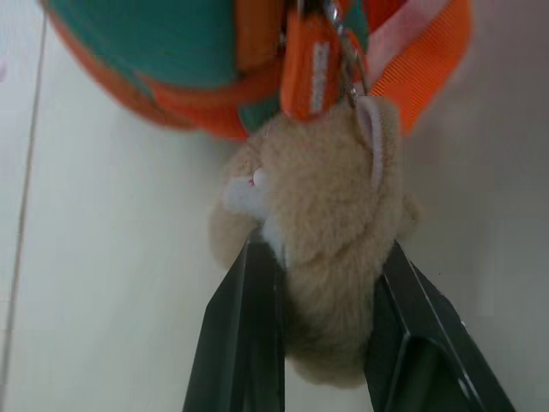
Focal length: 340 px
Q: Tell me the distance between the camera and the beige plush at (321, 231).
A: 0.07 metres
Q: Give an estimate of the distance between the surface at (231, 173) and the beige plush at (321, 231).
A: 0.03 metres
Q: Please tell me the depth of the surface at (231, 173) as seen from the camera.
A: 0.09 metres
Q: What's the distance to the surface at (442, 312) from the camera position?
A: 0.06 metres
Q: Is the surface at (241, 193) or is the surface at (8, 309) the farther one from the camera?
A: the surface at (8, 309)
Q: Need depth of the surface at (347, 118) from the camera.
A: 0.07 metres
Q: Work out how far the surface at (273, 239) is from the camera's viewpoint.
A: 0.07 metres
